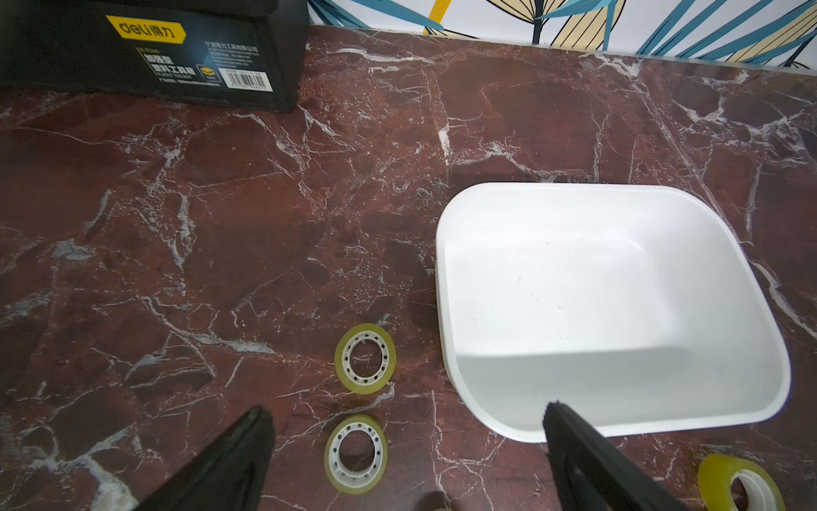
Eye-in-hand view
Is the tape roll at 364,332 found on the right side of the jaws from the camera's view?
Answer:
nope
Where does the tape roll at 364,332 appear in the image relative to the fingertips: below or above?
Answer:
above
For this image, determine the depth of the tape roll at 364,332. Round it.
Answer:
22 cm
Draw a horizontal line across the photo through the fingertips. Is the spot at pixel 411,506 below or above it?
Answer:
below
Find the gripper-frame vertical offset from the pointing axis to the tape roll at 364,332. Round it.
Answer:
down: 6 cm
